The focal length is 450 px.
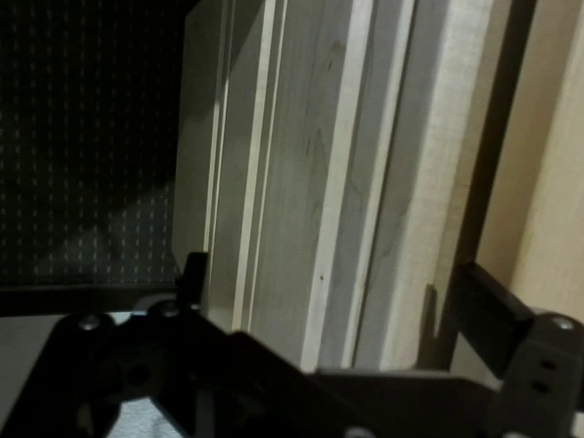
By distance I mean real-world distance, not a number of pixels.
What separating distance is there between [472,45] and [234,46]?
0.312 metres

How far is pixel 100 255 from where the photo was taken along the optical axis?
85.2 centimetres

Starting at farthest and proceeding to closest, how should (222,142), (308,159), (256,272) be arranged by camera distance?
(222,142), (256,272), (308,159)

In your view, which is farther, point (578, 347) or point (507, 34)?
point (507, 34)

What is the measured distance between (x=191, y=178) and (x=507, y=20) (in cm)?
52.5

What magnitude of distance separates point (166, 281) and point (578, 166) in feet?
2.801

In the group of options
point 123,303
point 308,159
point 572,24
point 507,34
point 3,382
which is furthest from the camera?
point 123,303

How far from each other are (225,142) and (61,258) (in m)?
0.538

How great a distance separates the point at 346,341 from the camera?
0.788ft

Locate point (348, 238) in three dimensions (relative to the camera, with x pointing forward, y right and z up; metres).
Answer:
(0.238, 0.029, -0.010)

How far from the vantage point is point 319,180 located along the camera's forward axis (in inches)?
10.58

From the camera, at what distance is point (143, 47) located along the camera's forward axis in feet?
2.569

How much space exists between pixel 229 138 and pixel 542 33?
0.331 metres

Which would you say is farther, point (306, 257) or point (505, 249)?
point (306, 257)

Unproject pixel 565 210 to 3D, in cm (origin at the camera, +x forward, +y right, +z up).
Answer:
(16.2, 9.3, 0.3)

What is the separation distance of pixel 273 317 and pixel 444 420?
26.1 centimetres

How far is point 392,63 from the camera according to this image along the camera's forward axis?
203 millimetres

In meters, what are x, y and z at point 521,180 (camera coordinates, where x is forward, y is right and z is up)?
(0.162, 0.079, 0.013)

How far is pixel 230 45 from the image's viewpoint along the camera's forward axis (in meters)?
0.457

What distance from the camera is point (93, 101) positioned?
775 millimetres

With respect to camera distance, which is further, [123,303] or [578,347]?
[123,303]

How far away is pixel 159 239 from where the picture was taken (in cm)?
88.7

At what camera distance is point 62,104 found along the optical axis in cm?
75.7
